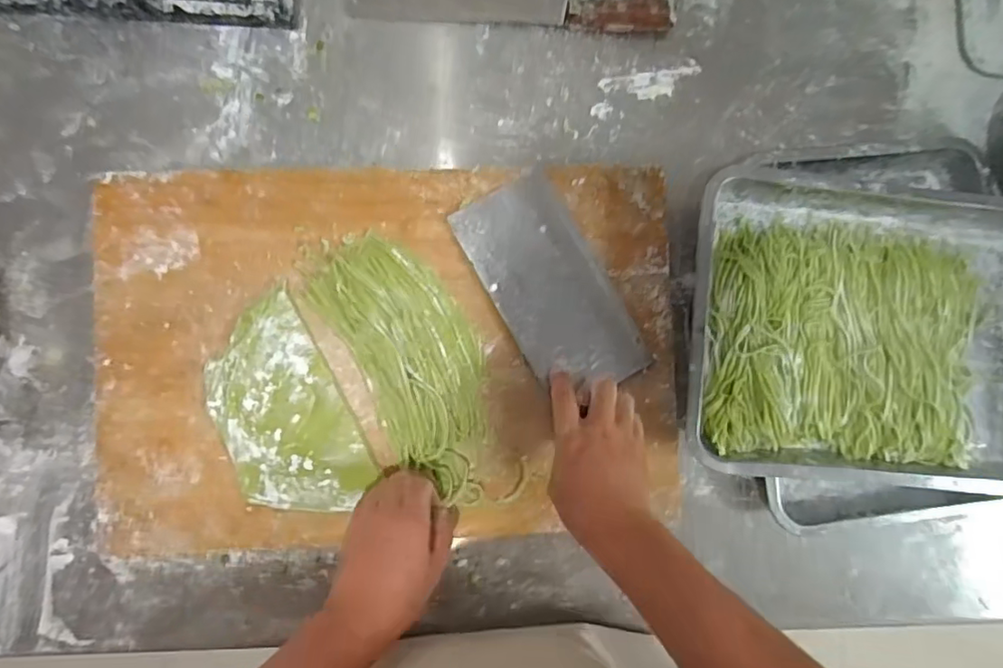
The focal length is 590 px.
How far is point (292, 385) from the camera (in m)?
0.56
